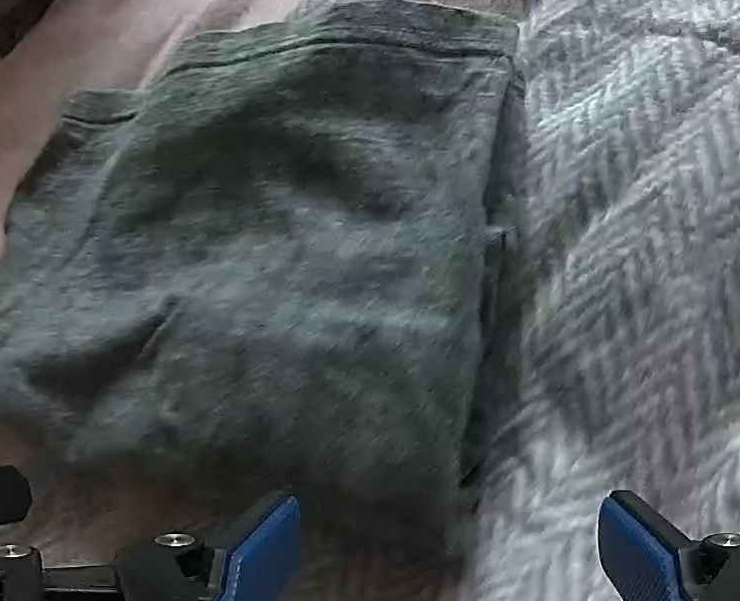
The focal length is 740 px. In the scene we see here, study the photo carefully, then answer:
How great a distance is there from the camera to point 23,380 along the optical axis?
0.293 meters

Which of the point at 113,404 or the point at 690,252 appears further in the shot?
the point at 113,404

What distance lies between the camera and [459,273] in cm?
21.7

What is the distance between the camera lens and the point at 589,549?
0.180 m

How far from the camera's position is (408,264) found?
0.738 feet

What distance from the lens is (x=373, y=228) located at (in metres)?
0.235

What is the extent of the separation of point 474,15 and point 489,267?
0.343ft

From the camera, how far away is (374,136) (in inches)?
9.82

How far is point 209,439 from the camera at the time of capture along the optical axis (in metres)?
0.229

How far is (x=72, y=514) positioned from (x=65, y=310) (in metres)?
0.085

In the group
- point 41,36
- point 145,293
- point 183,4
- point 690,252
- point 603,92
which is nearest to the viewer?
point 690,252

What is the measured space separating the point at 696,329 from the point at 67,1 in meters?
0.485

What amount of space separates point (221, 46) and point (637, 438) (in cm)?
22.8

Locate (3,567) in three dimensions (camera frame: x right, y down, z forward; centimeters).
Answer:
(-4.8, 3.3, 8.5)

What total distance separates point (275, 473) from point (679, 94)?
171 mm

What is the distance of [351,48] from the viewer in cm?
26.3

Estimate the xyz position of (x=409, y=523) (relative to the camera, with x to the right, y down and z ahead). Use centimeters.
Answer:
(1.0, 6.1, 19.9)

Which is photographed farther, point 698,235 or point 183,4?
point 183,4

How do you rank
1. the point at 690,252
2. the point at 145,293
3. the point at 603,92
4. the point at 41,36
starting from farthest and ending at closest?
the point at 41,36, the point at 145,293, the point at 603,92, the point at 690,252

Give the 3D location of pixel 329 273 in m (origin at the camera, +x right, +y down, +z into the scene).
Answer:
(-0.013, -0.008, 0.234)

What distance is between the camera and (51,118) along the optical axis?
42.1 cm

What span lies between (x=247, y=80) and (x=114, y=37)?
0.619 ft
